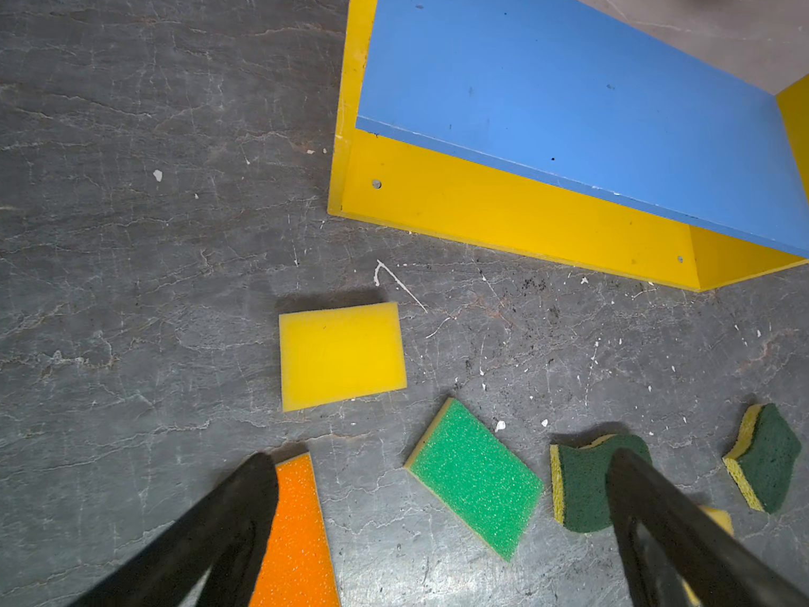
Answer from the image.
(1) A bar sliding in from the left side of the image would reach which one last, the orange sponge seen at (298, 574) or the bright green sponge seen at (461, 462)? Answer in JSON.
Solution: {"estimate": "the bright green sponge"}
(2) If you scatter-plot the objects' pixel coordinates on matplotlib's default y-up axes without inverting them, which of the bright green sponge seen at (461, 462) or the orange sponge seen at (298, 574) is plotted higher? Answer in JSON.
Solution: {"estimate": "the orange sponge"}
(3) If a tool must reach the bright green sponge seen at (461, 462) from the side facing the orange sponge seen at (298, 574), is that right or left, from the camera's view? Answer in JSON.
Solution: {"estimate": "left"}
